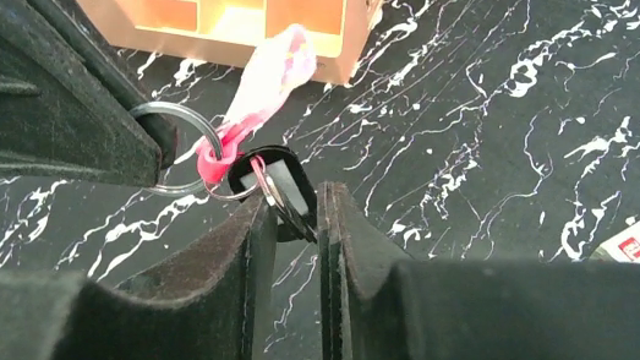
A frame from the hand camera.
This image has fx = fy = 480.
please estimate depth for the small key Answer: 14 centimetres
